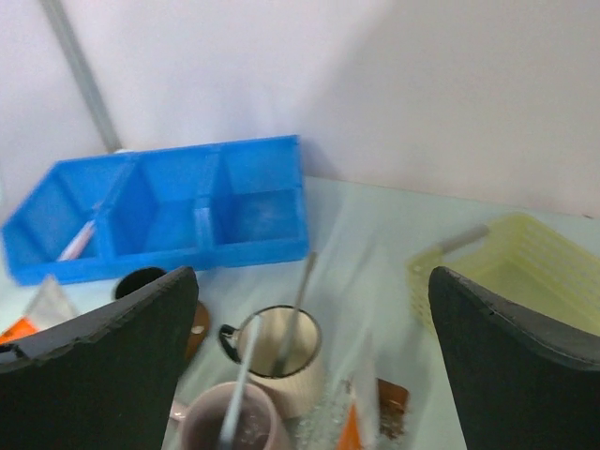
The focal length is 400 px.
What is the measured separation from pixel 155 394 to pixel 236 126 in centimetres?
82.3

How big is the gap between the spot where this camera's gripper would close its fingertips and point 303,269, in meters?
0.476

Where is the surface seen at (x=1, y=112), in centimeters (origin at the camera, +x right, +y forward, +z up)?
(-59.7, 82.0, 22.6)

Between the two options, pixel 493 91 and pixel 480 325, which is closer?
pixel 480 325

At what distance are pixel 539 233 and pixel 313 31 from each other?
484 millimetres

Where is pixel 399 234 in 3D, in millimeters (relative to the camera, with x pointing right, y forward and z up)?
(164, 657, -16)

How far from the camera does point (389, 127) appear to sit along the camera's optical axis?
739 mm

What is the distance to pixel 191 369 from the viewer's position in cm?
51.1

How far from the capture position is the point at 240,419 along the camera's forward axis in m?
0.418

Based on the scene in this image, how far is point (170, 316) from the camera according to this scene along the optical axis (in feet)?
0.399

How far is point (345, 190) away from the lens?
2.519ft

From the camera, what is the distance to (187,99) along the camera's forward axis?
0.894m

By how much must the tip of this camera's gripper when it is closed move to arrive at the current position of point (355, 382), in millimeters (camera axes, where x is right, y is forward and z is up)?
(37, 146, -99)

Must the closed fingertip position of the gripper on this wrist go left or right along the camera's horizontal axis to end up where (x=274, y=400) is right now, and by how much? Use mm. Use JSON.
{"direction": "left", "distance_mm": 30}

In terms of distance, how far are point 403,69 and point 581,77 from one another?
0.852ft

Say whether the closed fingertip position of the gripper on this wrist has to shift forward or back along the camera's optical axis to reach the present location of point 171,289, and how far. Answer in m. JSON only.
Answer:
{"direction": "back", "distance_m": 0.027}

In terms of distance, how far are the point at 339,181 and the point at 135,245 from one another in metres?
0.392

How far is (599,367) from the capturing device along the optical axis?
59 millimetres

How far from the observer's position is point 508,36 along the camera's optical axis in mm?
574

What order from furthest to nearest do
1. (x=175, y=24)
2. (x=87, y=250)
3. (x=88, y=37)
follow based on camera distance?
1. (x=88, y=37)
2. (x=175, y=24)
3. (x=87, y=250)

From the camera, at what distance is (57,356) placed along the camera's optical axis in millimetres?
71

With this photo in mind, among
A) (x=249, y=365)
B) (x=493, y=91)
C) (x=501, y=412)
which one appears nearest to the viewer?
(x=501, y=412)

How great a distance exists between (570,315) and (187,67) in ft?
2.649

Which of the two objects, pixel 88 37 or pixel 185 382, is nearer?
pixel 185 382

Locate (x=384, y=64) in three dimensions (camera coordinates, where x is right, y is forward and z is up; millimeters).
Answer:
(143, 673, 270)

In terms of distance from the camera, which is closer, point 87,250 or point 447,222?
point 447,222

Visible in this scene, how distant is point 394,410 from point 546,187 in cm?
51.3
